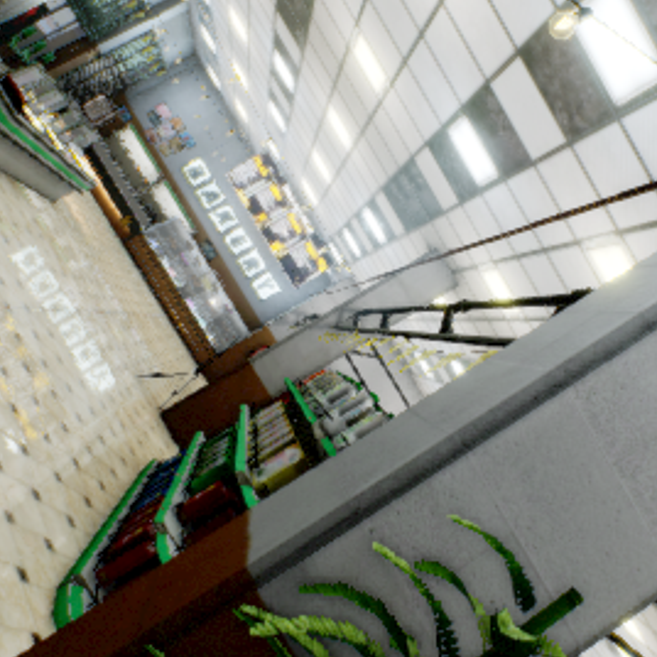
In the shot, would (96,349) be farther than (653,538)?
Yes

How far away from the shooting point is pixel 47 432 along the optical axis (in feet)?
21.9

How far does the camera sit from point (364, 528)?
1.99m

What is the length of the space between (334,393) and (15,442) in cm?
247

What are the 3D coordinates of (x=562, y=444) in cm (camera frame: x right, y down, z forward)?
(62, 31, 204)

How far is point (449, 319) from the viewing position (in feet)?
19.7

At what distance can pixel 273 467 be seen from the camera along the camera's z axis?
5.42 metres

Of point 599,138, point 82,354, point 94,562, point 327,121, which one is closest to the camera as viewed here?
point 94,562

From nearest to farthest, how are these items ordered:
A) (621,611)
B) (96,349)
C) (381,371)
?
(621,611)
(96,349)
(381,371)

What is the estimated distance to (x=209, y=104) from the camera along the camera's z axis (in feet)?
89.8

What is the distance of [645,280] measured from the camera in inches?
95.1

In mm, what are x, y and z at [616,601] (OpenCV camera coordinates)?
(774, 727, 2054)

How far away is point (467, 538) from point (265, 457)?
12.3ft

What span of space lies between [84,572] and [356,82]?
8327 mm

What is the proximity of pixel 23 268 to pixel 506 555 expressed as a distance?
8742mm

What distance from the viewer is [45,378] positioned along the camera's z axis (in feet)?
24.7

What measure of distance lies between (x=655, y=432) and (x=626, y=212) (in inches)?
187

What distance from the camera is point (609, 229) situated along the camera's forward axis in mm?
6793

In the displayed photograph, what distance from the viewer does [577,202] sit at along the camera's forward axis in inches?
279

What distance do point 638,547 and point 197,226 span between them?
26.2 m

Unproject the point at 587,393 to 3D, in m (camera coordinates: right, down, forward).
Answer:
(0.69, 0.17, 2.04)

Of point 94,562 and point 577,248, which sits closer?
point 94,562

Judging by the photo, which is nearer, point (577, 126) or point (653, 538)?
point (653, 538)
